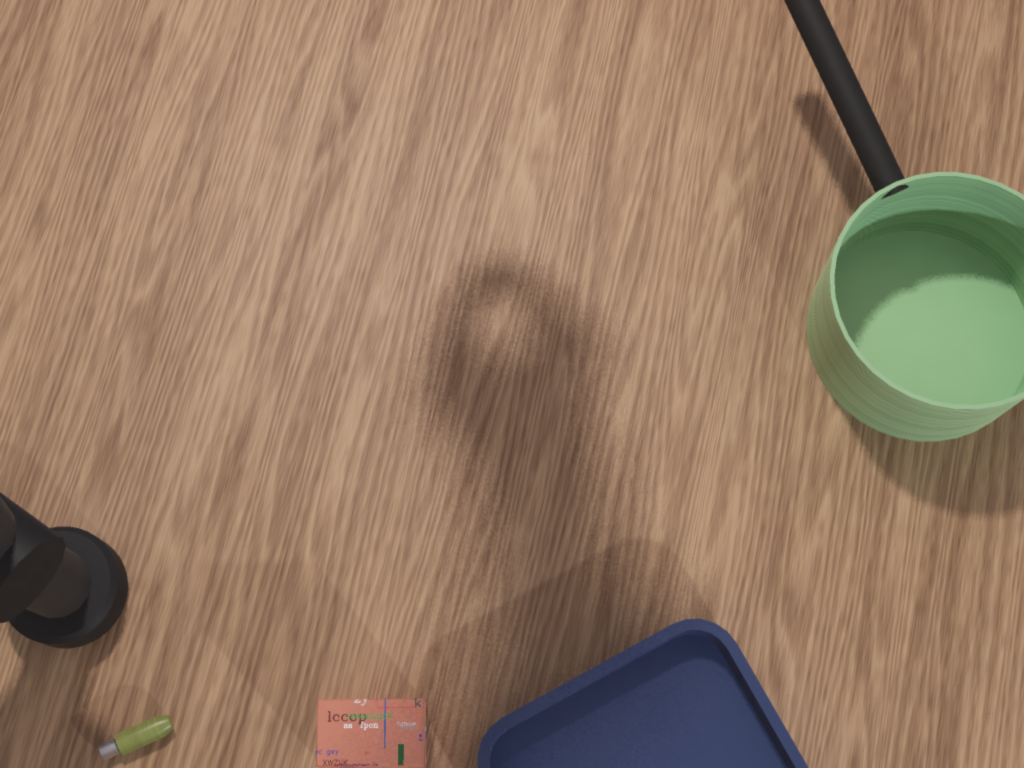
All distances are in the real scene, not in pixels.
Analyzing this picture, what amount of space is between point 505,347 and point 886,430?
11.03 inches

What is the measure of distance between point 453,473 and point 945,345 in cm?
37.1

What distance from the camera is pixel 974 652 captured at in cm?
98.3

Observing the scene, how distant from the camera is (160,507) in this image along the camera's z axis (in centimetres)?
101.4

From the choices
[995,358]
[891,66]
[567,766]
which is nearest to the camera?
[567,766]

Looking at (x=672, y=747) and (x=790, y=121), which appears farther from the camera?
(x=790, y=121)

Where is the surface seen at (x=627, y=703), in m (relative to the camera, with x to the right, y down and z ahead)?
(0.079, 0.217, 0.971)

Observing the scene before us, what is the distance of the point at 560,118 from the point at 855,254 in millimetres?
247

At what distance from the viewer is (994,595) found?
99.4cm

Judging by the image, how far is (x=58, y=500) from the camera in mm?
1016

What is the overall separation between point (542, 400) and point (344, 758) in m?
0.289

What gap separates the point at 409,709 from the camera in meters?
0.925

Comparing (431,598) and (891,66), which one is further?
(891,66)

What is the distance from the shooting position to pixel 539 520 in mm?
1011

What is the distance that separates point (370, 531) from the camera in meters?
1.009

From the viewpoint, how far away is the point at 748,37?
1120 mm

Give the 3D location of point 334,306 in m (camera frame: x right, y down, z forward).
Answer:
(-0.131, -0.057, 1.057)
